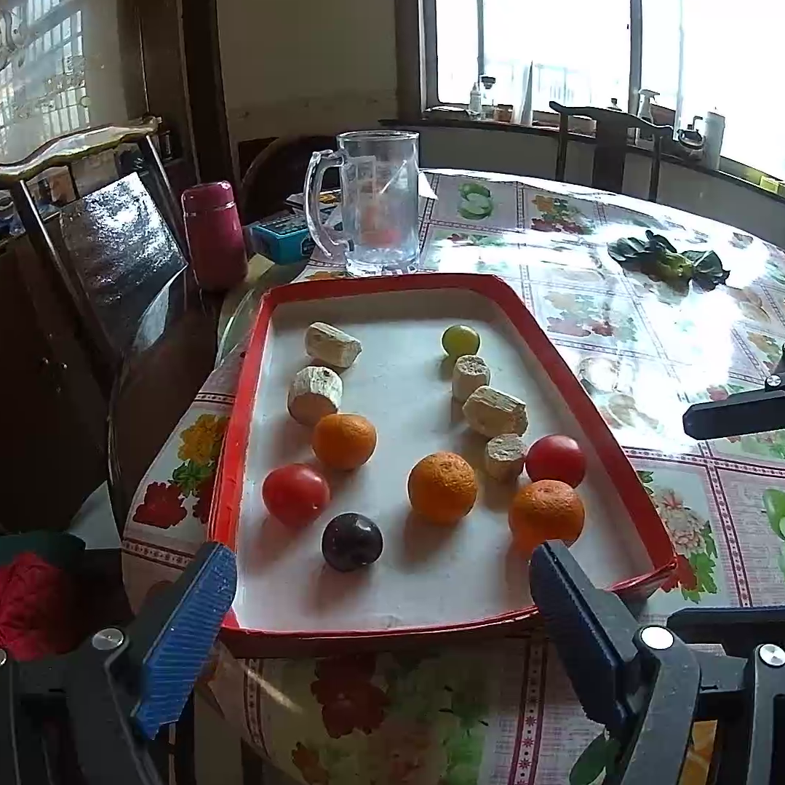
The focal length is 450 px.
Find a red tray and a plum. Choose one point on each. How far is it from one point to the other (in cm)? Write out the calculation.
Red tray: at (244, 415), depth ≈ 25.8 cm
Plum: at (351, 542), depth ≈ 19.1 cm
Difference in the image plane ≈ 8.9 cm
Depth difference = 25.8 − 19.1 = 6.7 cm
Total distance = √(difference in the image plane² + depth difference²) = √(8.9² + 6.7²) = 11.1 cm
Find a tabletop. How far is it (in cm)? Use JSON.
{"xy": [659, 327], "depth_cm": 37.2}
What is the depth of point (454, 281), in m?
0.380
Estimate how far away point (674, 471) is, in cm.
23.9
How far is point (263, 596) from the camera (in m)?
0.192
